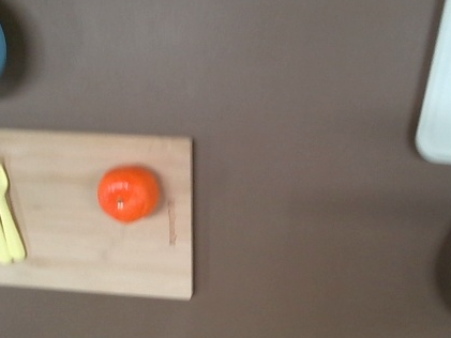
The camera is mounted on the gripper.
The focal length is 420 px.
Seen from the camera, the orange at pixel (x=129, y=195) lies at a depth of 51 cm.
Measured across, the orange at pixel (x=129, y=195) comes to 8 cm.
